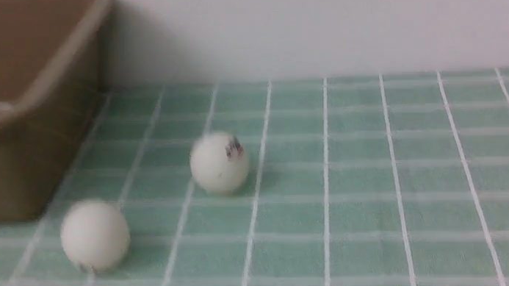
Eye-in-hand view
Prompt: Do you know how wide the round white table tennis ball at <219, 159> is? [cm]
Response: 4.0 centimeters

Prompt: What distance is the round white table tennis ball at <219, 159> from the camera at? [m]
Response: 0.433 meters

